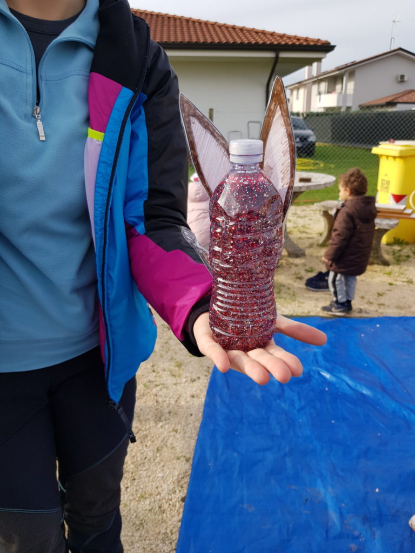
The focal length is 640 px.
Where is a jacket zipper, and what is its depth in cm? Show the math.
Pixel: (104, 243)
Edges: (131, 438), (147, 27)
Size in pixels = √((147 − 131)² + (438 − 27)²) = 411 px
True size ≈ 55.4 cm
Depth = focal length × true size / size in pixels = 640 × 55.4 / 411 = 86.3 cm
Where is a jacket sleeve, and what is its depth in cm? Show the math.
Pixel: (162, 205)
Edges: (151, 41), (193, 353)
Size in pixels = √((193 − 151)² + (353 − 41)²) = 315 px
True size ≈ 42.4 cm
Depth = focal length × true size / size in pixels = 640 × 42.4 / 315 = 86.1 cm
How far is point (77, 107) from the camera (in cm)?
84.2
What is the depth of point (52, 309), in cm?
84.6
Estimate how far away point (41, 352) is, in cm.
85.2
